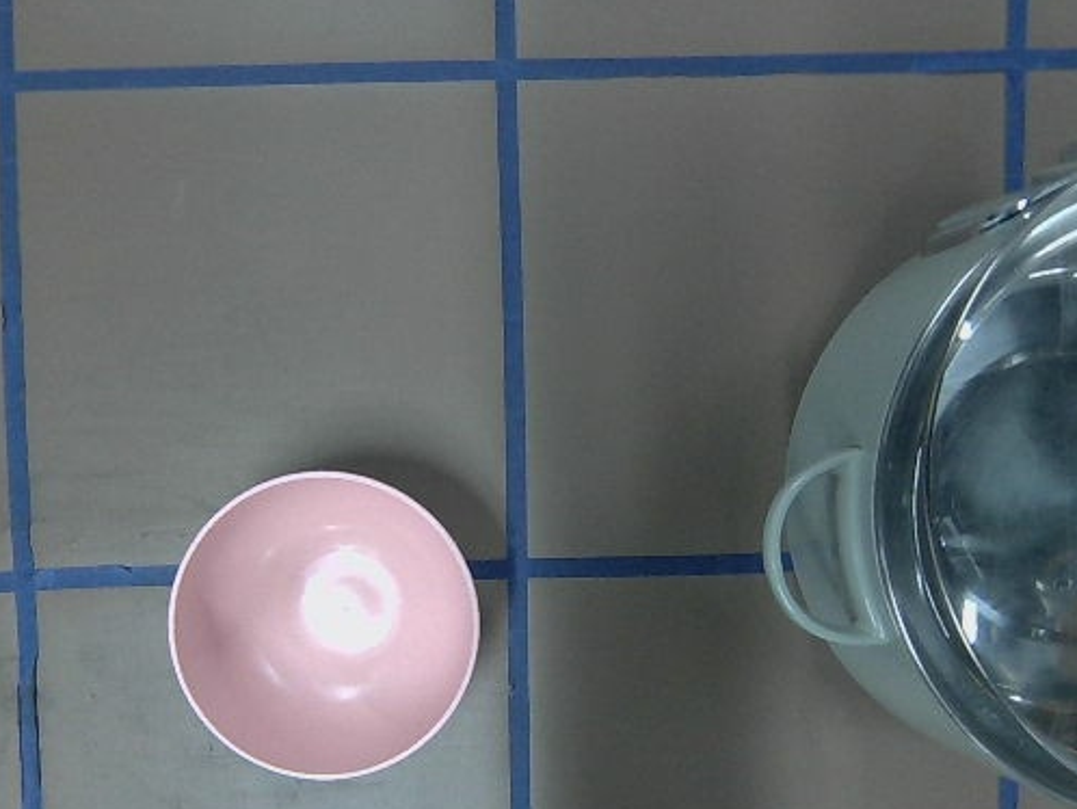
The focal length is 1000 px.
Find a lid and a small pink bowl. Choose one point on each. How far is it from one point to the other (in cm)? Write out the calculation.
Lid: pixel (1043, 444), depth ≈ 43.7 cm
Small pink bowl: pixel (323, 626), depth ≈ 48.2 cm
Difference in the image plane ≈ 33.5 cm
Depth difference = 48.2 - 43.7 = 4.5 cm
Straight-line distance = √(difference in the image plane² + depth difference²) = √(33.5² + 4.5²) = 33.8 cm
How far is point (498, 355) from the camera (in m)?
0.484
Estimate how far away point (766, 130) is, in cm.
47.9
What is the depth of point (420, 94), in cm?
47.8
